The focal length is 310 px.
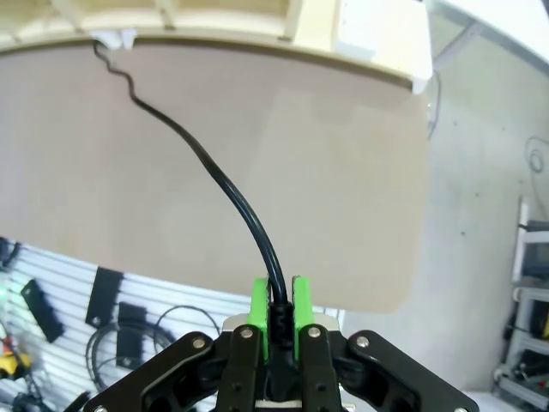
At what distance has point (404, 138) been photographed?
19.73 inches

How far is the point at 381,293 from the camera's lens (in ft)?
1.554

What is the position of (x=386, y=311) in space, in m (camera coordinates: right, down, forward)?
(0.183, 0.160, 0.471)

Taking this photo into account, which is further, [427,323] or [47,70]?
[427,323]

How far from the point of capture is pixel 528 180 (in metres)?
1.509

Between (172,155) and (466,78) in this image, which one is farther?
(466,78)

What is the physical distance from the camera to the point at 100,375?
550 mm

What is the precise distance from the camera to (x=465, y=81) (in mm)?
1532

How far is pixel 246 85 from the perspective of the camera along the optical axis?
49.1cm

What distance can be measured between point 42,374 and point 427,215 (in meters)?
1.656

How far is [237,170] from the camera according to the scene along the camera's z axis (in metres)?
0.477

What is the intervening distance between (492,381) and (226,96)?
2054 mm

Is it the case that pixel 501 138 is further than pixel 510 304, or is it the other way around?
pixel 501 138

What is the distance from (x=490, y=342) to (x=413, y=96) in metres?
1.633

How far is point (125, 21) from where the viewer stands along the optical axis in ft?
1.363

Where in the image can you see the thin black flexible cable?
[227, 190]

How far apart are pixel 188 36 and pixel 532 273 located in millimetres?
2017

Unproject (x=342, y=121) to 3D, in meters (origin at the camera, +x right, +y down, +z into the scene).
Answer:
(0.113, -0.153, 0.496)
